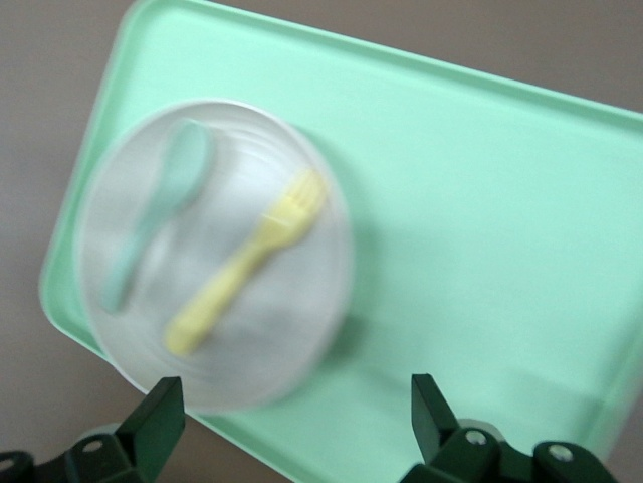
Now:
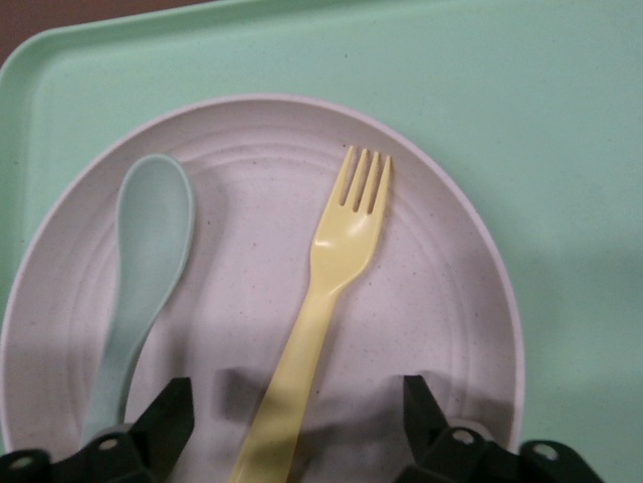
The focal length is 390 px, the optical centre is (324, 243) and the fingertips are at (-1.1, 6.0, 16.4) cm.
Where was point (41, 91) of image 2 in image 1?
[158, 30]
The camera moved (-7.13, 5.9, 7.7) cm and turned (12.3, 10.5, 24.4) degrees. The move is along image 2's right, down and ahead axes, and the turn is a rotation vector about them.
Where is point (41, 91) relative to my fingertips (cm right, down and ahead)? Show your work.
In image 1: (158, 30)
Lens distortion: small
With the camera's turn undone = (158, 30) rotated by (-12.3, -10.5, -24.4) degrees = (21, 212)
Shift in y = 212 - 91 = 121 px
Pixels from centre = 212 - 243 = -31 px
Depth = (focal length * move down - pixels from centre * move ahead) / shift = (390 * 5.9 - (-31) * 7.7) / 121 = (2301 - (-238.7)) / 121 = 2539.7 / 121 = 21.0 cm
Right of the camera ~ -15.4 cm
Down from the camera ~ -8.3 cm
From the fingertips = (right, down, depth) - fingertips = (-15.4, -8.3, 21.0) - (-1.1, 6.0, 16.4) = (-14.3, -14.3, 4.6) cm
Between the fingers? no
